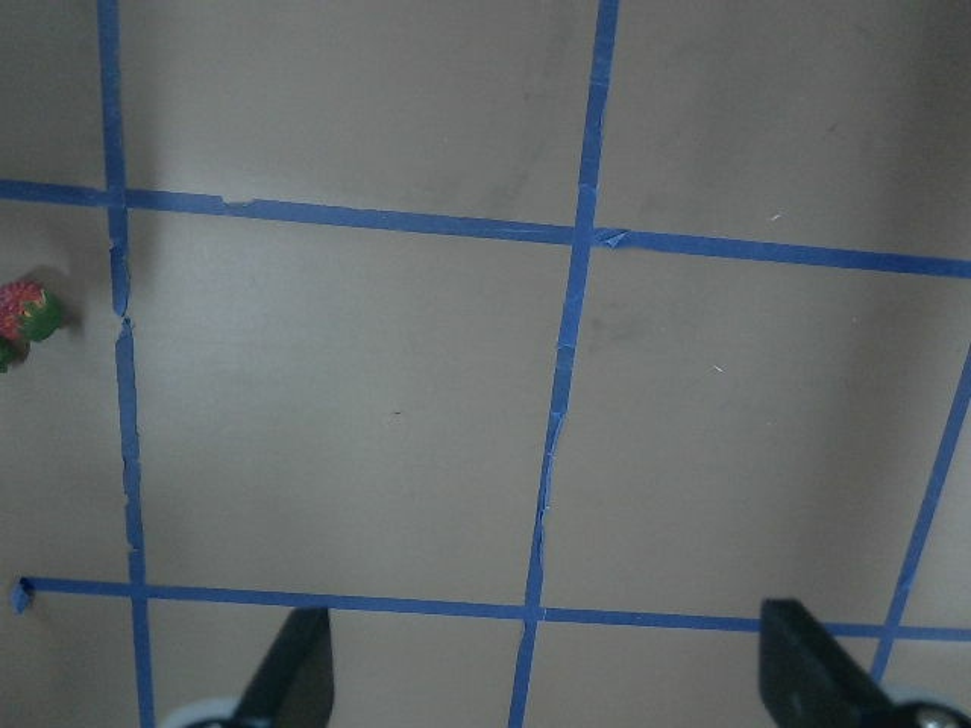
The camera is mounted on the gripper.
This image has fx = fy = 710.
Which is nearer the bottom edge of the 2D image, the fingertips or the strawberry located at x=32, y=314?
The fingertips.

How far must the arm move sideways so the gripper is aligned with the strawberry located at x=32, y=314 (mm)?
Left by 243 mm.

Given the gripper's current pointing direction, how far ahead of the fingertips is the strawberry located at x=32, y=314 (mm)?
Approx. 198 mm.

